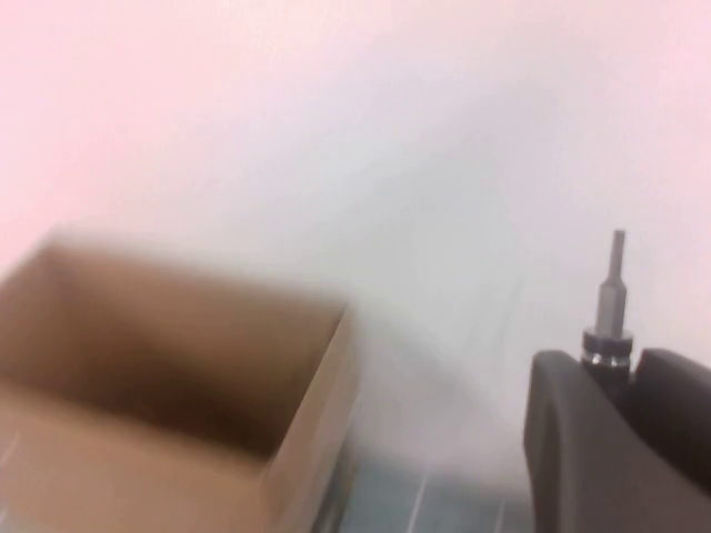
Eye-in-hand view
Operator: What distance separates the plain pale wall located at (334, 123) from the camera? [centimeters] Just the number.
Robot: 39.2
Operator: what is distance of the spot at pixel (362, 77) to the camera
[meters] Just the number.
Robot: 0.374
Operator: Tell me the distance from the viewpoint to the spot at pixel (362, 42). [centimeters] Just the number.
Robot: 36.5
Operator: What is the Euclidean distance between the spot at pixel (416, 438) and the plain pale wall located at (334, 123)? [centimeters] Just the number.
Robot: 23.8
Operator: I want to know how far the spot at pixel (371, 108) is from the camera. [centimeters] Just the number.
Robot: 38.0
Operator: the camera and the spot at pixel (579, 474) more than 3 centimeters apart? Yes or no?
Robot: Yes.
